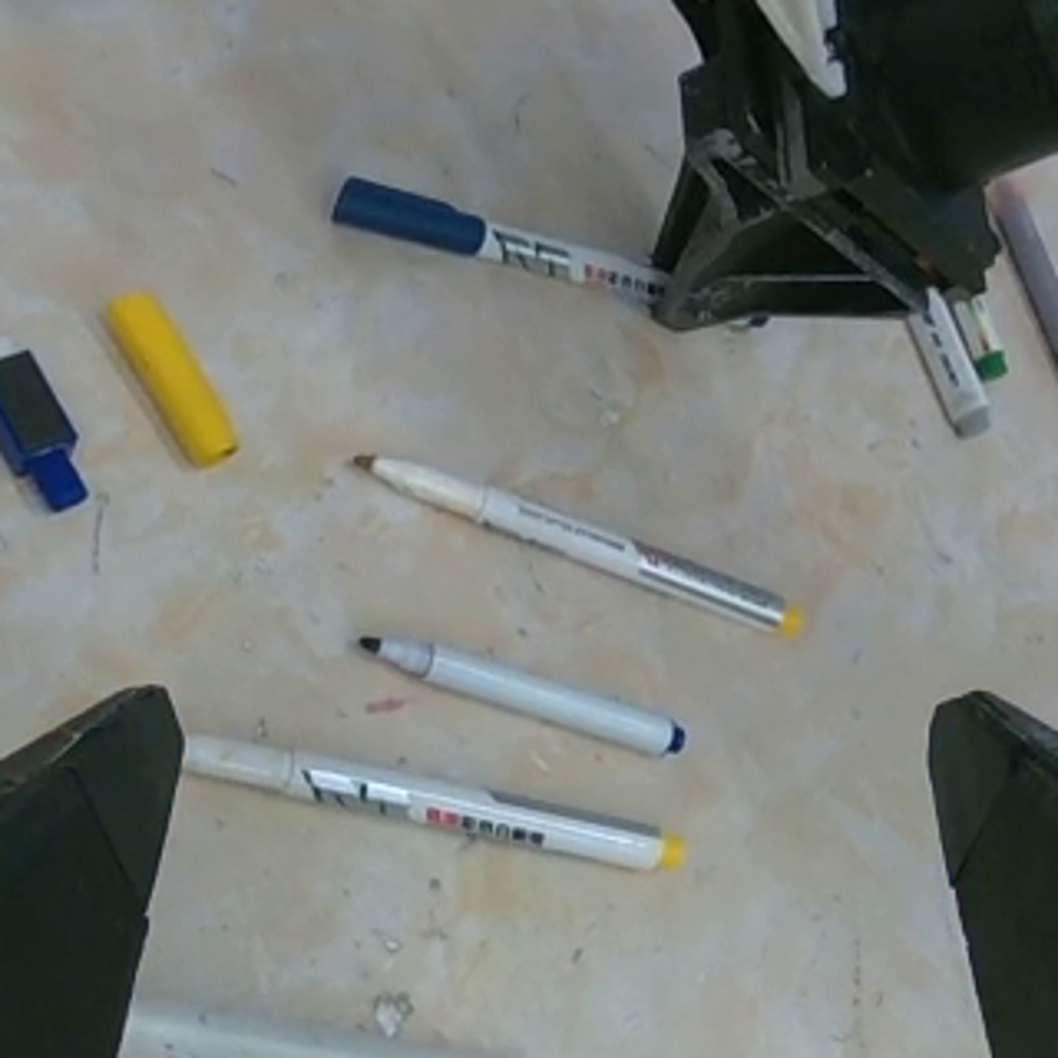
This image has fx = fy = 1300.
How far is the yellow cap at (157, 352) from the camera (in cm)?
29.3
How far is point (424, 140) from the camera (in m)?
0.366
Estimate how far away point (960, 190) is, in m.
0.299
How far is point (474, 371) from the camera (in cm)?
34.5
